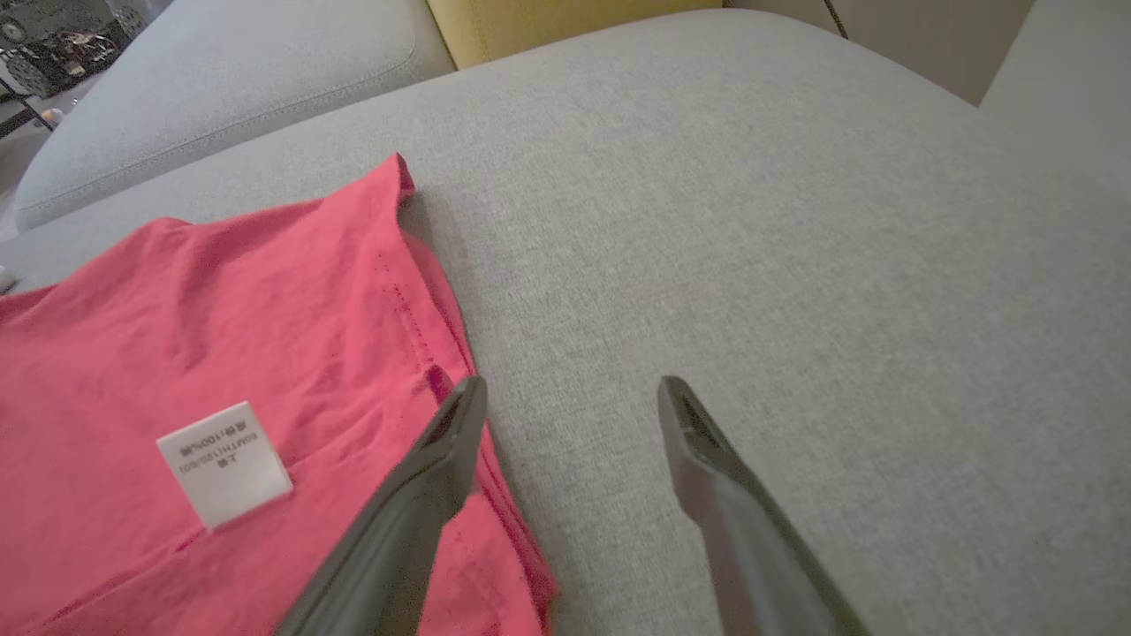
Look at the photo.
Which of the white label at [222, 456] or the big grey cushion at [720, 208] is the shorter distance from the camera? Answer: white label
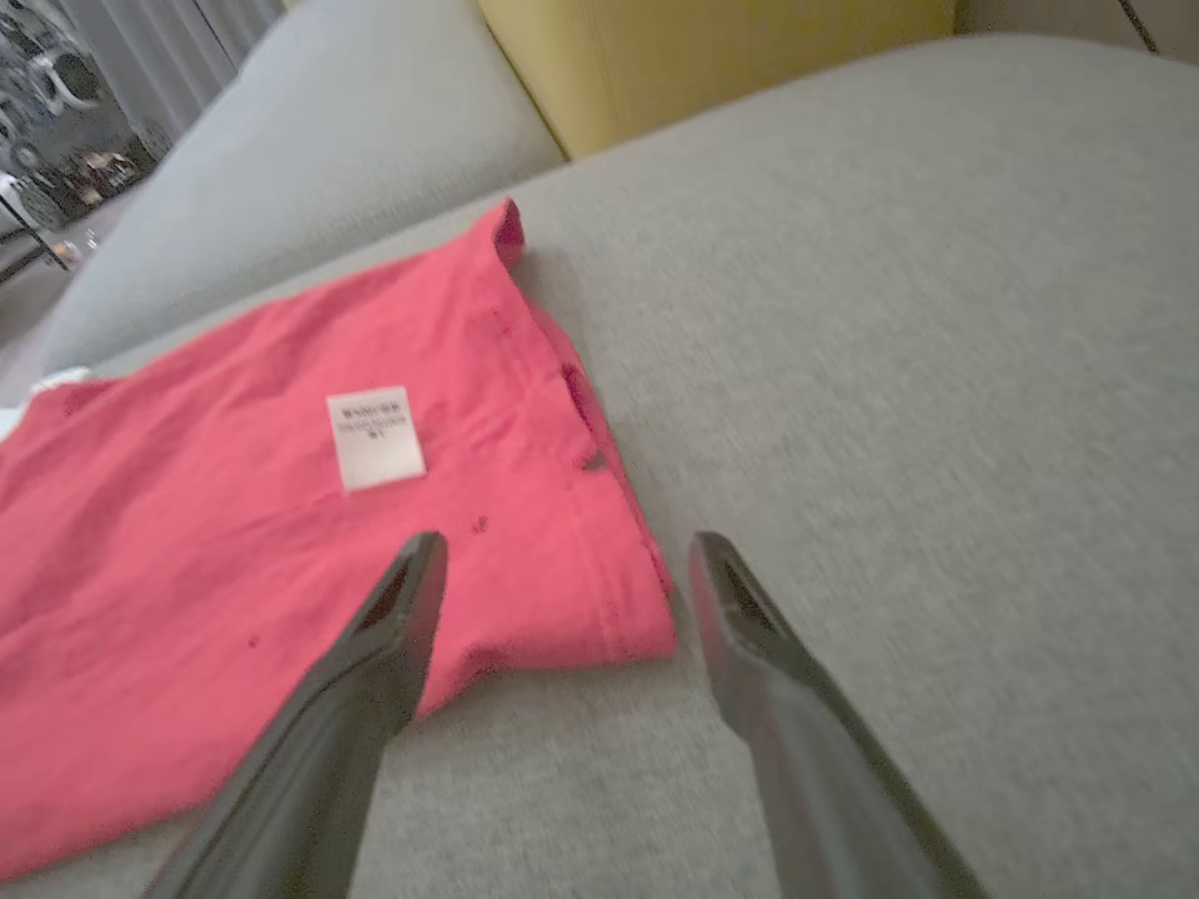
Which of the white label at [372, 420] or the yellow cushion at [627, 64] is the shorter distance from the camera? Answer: white label
